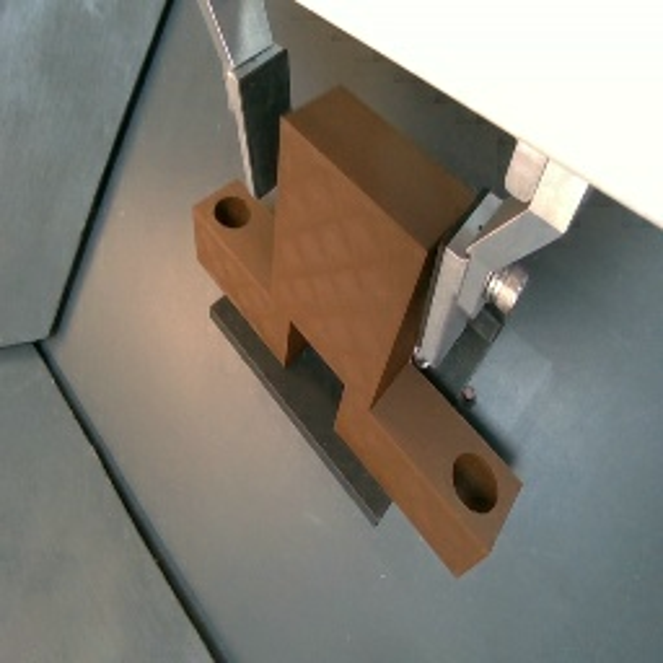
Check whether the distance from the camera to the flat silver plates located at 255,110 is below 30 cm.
yes

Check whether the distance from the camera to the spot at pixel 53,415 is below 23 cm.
no

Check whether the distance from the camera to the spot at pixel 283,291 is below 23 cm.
yes

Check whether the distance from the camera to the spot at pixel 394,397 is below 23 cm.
yes

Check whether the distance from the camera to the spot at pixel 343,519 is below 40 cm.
yes

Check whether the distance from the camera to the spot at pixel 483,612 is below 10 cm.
no

